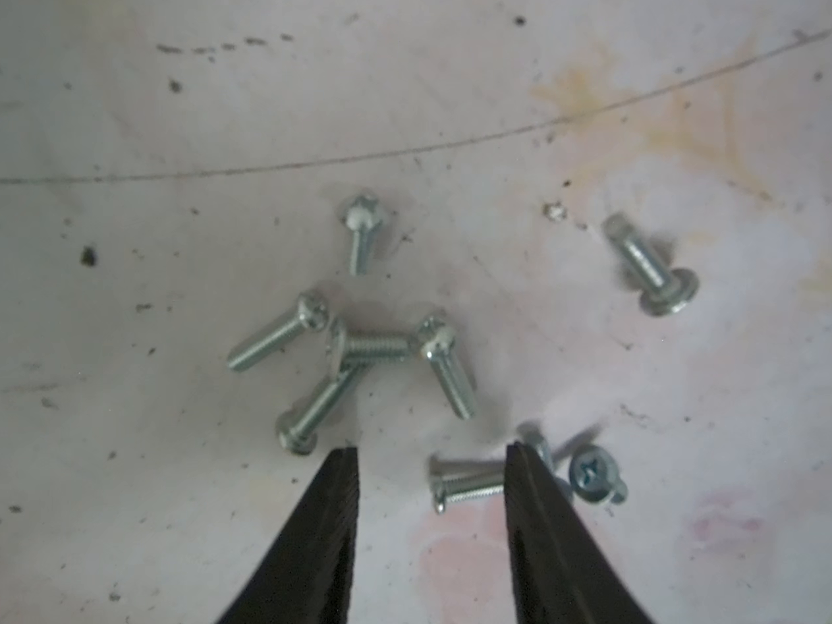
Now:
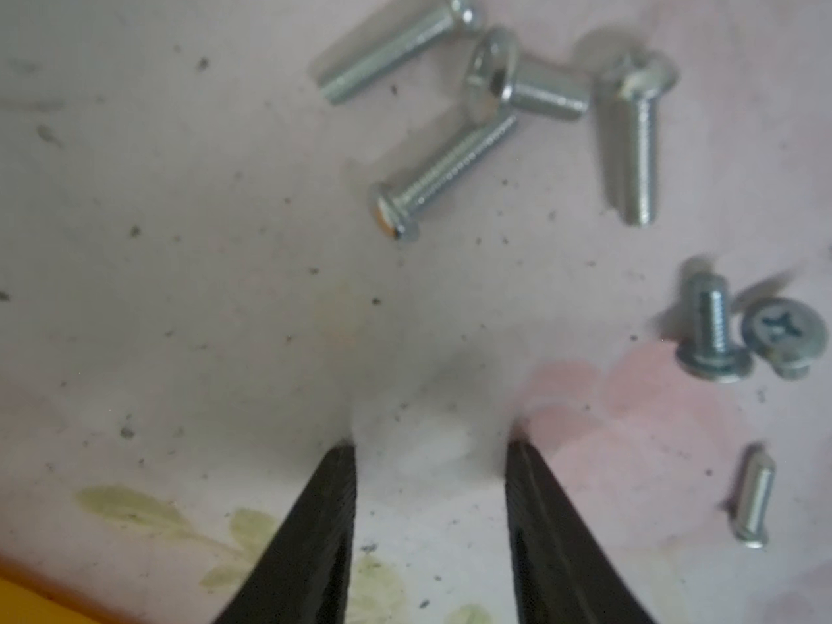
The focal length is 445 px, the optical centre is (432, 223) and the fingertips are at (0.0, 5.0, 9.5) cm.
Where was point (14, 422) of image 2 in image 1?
[24, 599]
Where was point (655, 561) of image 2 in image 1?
out of view
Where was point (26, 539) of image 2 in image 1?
out of view
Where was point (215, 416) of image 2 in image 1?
[183, 576]
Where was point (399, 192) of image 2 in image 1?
[292, 424]
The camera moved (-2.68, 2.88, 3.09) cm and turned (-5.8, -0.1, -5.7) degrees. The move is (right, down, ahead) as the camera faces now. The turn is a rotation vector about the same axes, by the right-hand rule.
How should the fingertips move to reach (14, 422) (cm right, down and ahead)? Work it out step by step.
Match in image 1: (24, 599)
Lens distortion: small, but non-square pixels can throw off triangulation
Estimated depth ≈ 8.6 cm
Right of the camera ≈ -8.1 cm
Down from the camera ≈ 3.6 cm
From the fingertips = (right, down, depth) − fingertips = (-8.1, 3.6, 8.6) − (0.0, 5.0, 9.5) = (-8.1, -1.4, -0.9) cm
Is that point where the fingertips would close? no
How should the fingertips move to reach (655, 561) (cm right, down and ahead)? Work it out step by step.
Match in image 1: out of view, so can't triangulate
Estimated depth ≈ 11.4 cm
Right of the camera ≈ 5.7 cm
Down from the camera ≈ 8.1 cm
From the fingertips = (right, down, depth) − fingertips = (5.7, 8.1, 11.4) − (0.0, 5.0, 9.5) = (5.7, 3.1, 1.9) cm
Is that point where the fingertips would close? no
